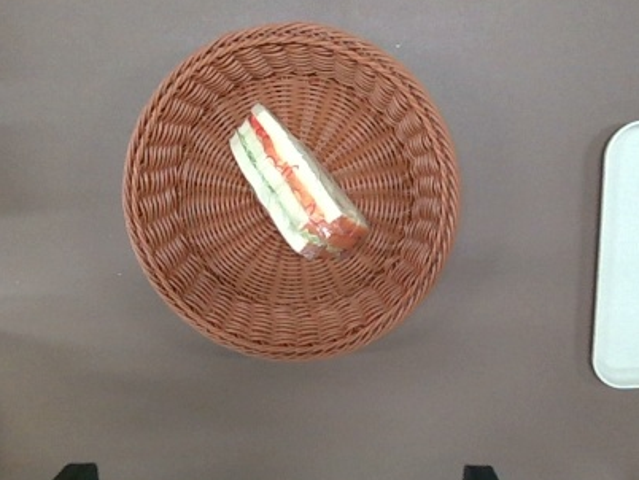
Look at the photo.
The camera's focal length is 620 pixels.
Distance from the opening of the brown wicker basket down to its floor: 5 cm
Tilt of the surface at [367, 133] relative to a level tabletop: 2 deg
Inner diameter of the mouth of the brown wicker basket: 27 cm
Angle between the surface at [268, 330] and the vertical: 38 deg
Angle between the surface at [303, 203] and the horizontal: 38 deg
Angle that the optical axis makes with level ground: 80 deg
